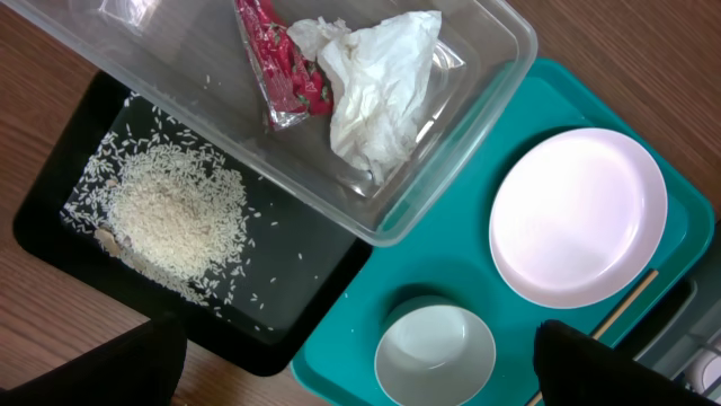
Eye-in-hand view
What's the minimum gripper opening that fits around the plate at [579, 209]? No need to be exact.

184 mm

Measure how far the plate at [579, 209] and the black tray at [261, 354] are from each other. No need to be exact.

368 mm

Say the depth of the plate at [579, 209]. No need to be exact.

382 mm

